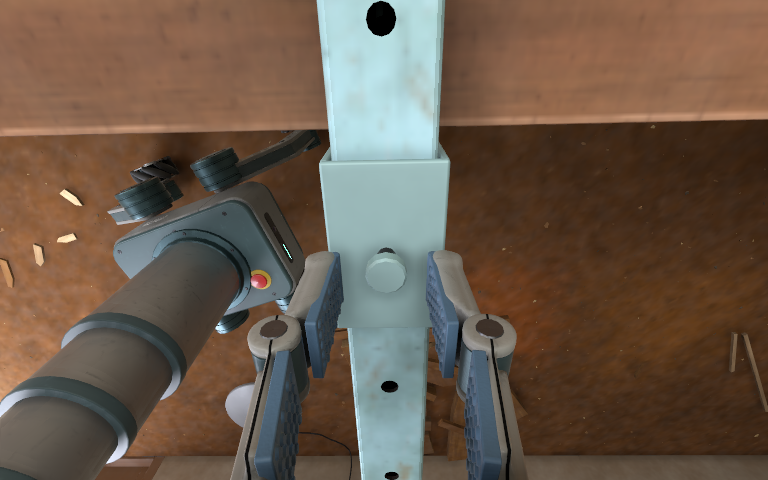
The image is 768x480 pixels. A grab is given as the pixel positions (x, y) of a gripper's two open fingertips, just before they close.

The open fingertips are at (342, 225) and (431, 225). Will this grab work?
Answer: No

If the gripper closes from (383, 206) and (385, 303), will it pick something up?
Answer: Yes

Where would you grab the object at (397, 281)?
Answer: [[343, 258], [429, 259]]

